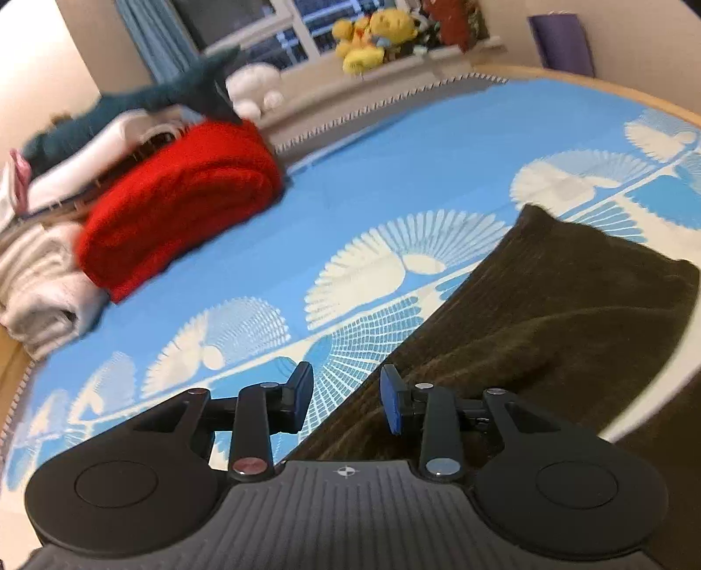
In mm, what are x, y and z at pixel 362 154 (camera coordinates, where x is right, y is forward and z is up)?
(36, 733, 334)

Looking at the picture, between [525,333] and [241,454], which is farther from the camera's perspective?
[525,333]

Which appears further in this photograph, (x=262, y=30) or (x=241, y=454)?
(x=262, y=30)

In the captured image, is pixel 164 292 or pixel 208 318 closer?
pixel 208 318

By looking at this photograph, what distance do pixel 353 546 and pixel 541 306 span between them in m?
0.28

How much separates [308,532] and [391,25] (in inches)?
53.74

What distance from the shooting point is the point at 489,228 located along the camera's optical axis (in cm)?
37.0

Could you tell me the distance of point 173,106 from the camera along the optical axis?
69.9 centimetres

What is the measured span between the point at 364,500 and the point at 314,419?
251mm

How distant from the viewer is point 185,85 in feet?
2.08

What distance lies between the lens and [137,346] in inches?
21.05

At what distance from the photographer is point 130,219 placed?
613mm

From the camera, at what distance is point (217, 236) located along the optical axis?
0.74m

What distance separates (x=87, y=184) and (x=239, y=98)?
645 mm

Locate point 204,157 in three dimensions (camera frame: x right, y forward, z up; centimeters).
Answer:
(-30.3, 60.3, 28.9)

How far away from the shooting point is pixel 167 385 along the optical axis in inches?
16.15

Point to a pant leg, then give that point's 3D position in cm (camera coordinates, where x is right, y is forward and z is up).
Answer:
[548, 307], at (18.0, 25.4, -1.2)

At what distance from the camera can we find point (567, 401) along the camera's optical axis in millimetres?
192
